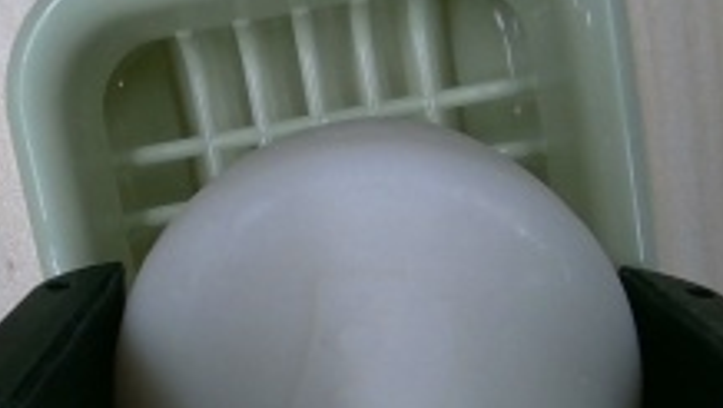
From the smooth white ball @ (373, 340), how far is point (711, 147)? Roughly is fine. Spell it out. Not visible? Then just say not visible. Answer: Nine centimetres.
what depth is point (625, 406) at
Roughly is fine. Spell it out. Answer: Eight centimetres.
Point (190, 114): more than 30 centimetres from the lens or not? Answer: No.
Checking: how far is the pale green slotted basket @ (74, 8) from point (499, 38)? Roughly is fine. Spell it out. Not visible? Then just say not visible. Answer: Six centimetres.
